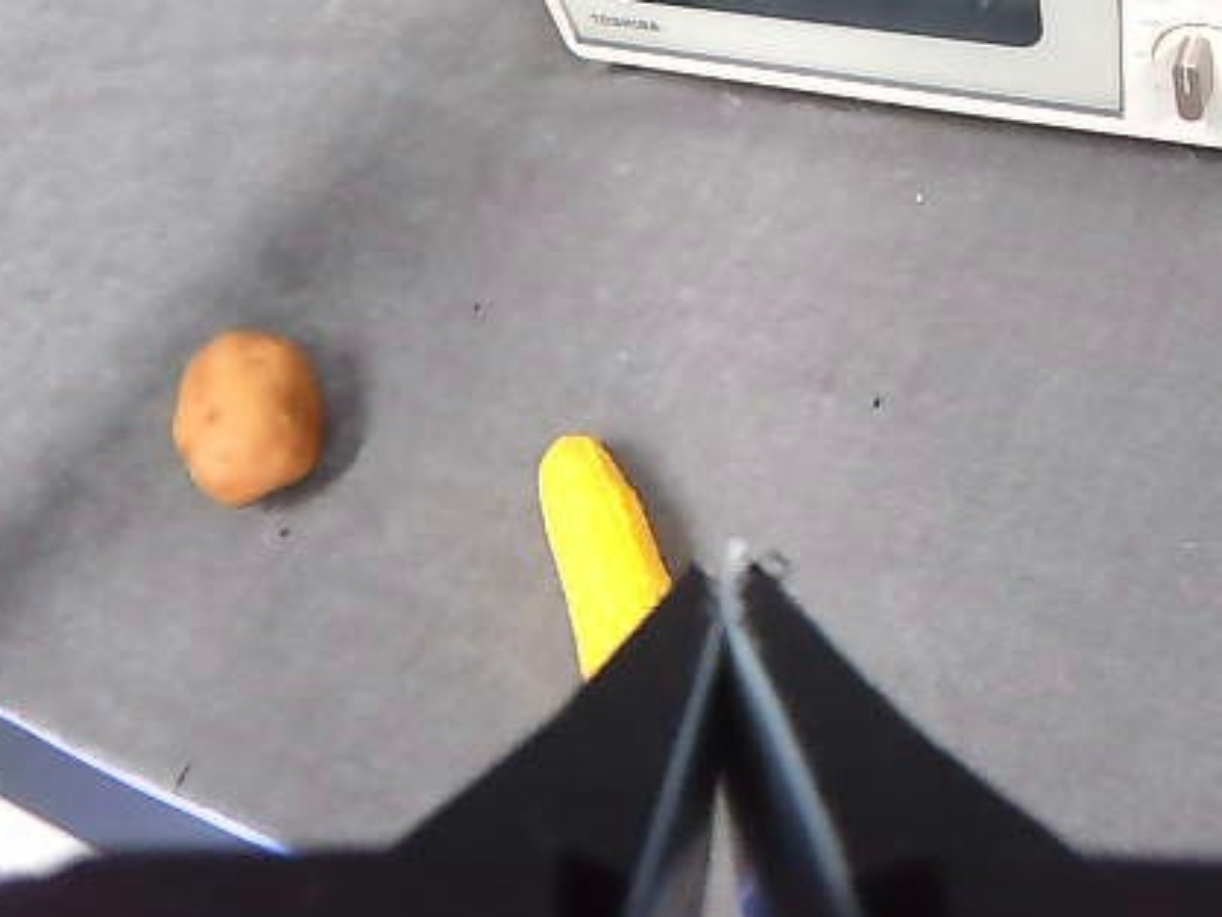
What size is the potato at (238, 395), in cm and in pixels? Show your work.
Physical span: about 7.8 cm
Edges: (211, 340), (283, 484)
Span in pixels = sqrt((283 - 211)^2 + (484 - 340)^2) = 161 px
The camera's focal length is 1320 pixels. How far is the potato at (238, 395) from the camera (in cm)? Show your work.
Depth = focal length * physical span / span in pixels = 1320 * 7.8 / 161 = 64.0 cm
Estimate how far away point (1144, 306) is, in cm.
56.6
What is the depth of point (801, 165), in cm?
66.1
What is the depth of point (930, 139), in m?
0.65
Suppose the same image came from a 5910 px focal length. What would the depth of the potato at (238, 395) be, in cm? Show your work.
Depth = focal length * physical span / span in pixels = 5910 * 7.8 / 161 = 286.3 cm
